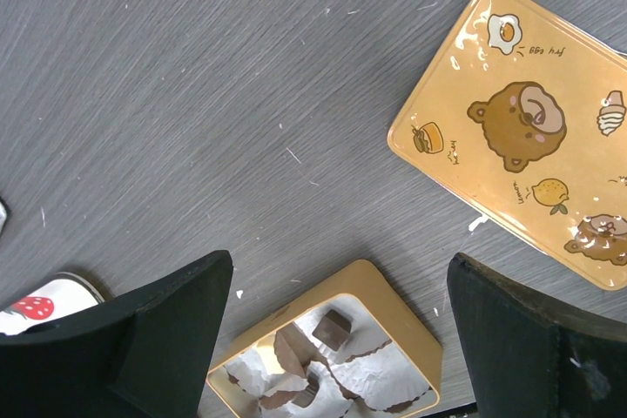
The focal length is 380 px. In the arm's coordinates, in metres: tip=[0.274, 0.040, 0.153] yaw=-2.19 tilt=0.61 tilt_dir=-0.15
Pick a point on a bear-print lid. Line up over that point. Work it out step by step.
Bear-print lid: at (542, 124)
Going straight down, the gripper lands at: (397, 176)
Gap right in the image ≈ 0.089 m
Gap up in the image ≈ 0.042 m
Image right, in the arm's axes = (cos(yaw), sin(yaw)) = (cos(-2.19), sin(-2.19)) = (-0.580, -0.814)
Image up, in the arm's axes = (-sin(yaw), cos(yaw)) = (0.814, -0.580)
Move = gap right * image right + gap up * image up = 0.089 * (-0.580, -0.814) + 0.042 * (0.814, -0.580) = (-0.017, -0.097) m
Goal = tip + move = (0.274, 0.040) + (-0.017, -0.097) = (0.257, -0.057) m
Distance to move = sqrt((-0.017)^2 + (-0.097)^2) = 0.098 m
Already lined up (within 0.02 m)? 0.098 >= 0.02, so no
